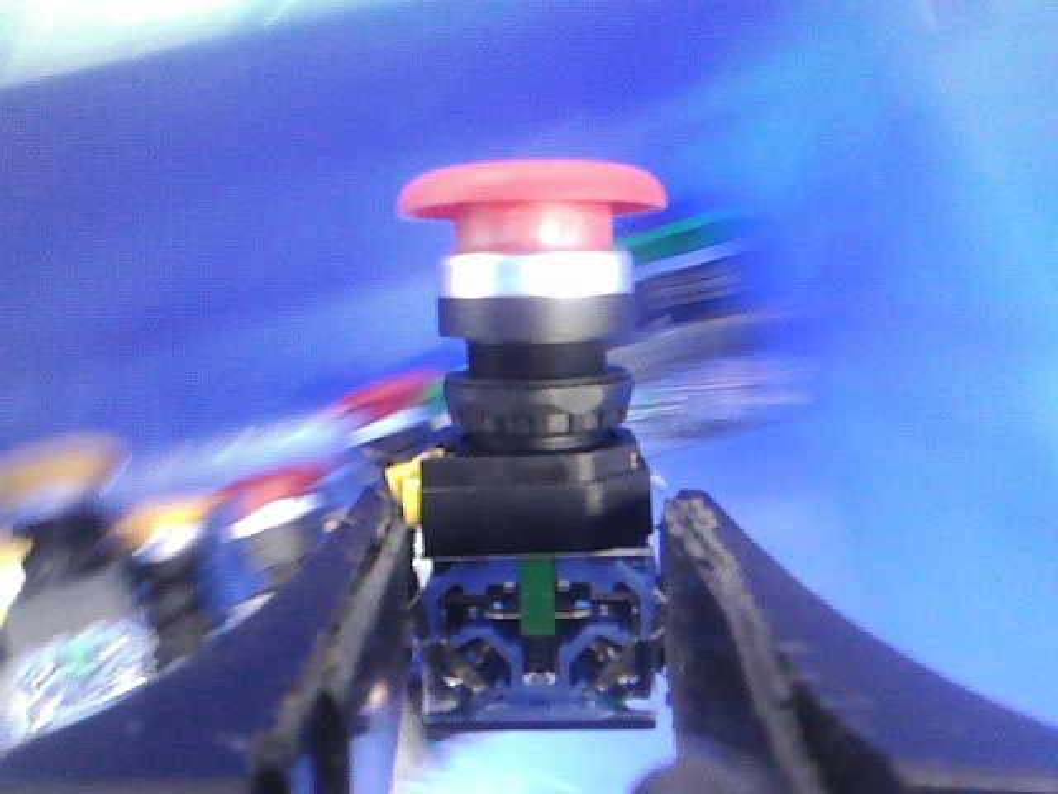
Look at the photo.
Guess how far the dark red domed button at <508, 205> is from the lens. Around 10.8cm
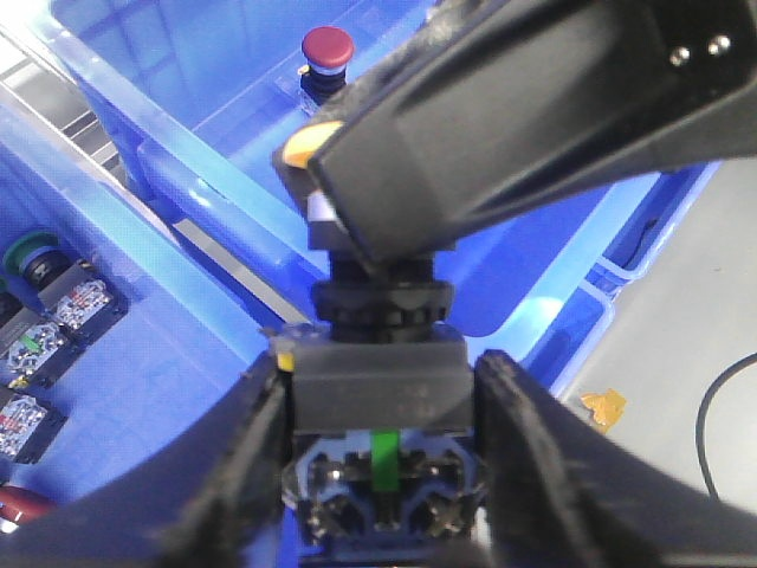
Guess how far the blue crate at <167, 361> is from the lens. Around 39.2cm
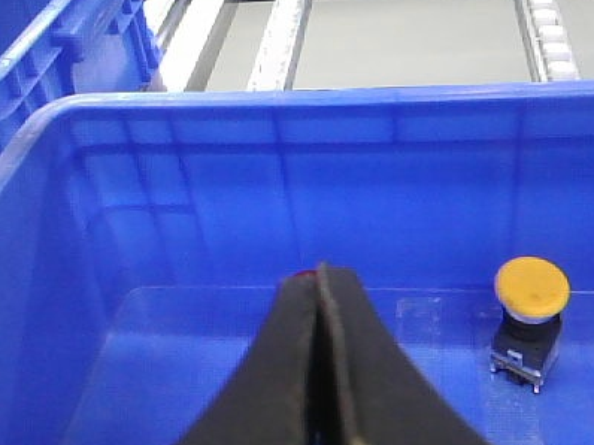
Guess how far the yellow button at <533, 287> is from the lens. Around 39.9cm
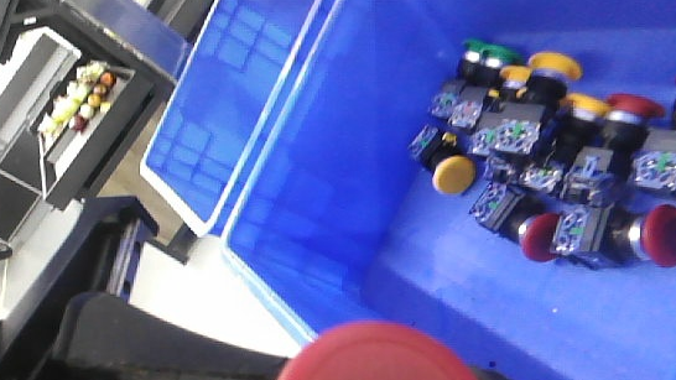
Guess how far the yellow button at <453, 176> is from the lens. Around 54.1cm
